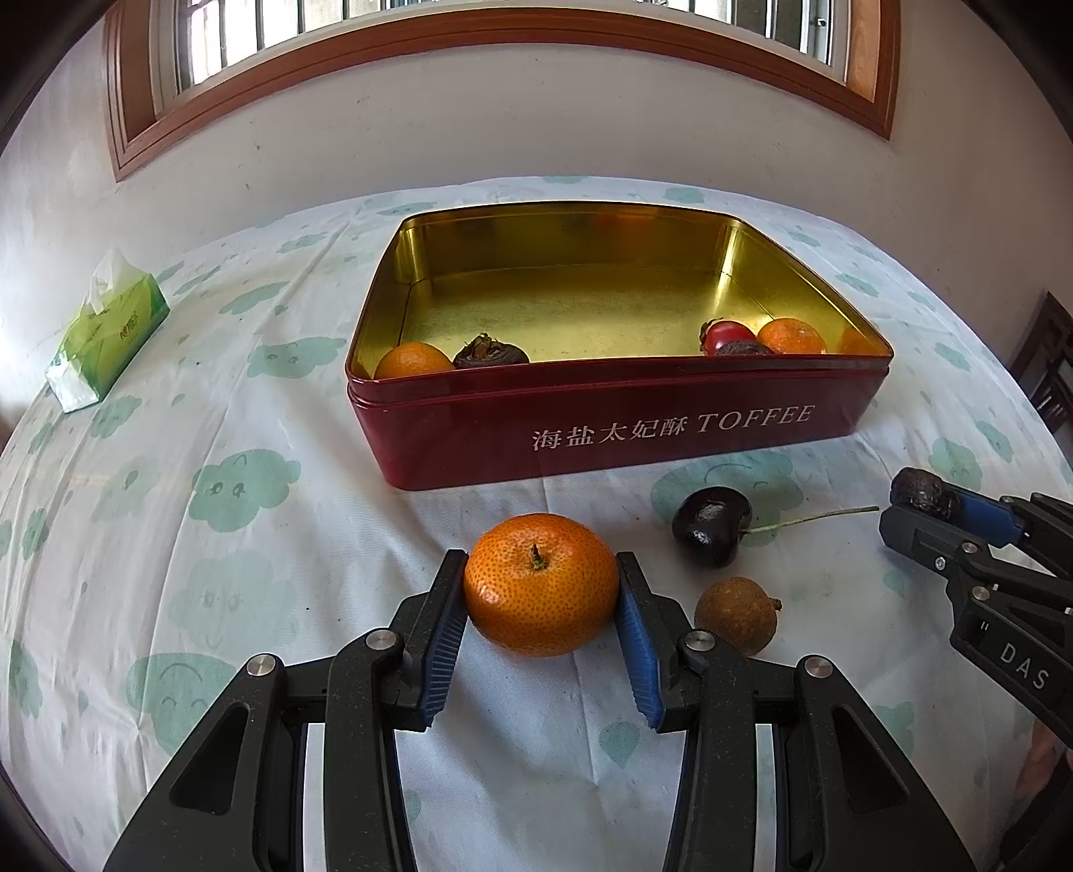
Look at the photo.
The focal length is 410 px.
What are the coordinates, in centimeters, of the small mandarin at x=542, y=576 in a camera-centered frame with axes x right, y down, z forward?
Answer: (0.1, 2.9, 9.6)
